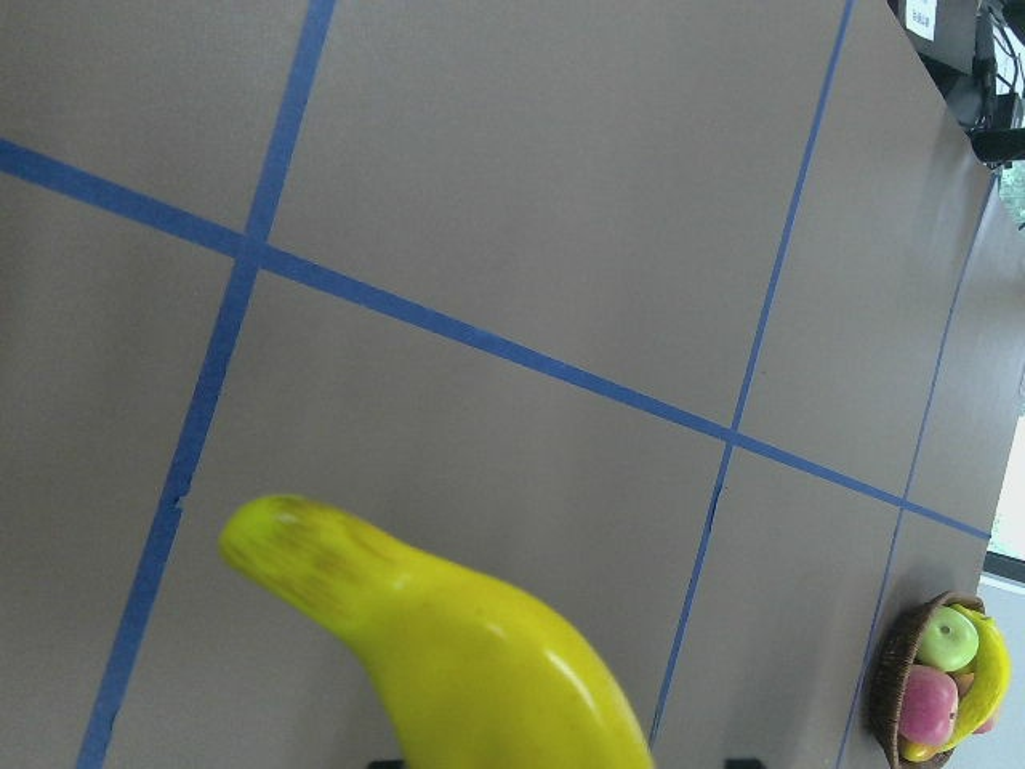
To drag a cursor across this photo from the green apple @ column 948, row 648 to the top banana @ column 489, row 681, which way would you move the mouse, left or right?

left

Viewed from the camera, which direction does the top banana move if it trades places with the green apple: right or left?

right

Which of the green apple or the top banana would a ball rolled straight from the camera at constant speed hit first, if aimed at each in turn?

the top banana

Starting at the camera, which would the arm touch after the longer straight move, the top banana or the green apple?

the green apple

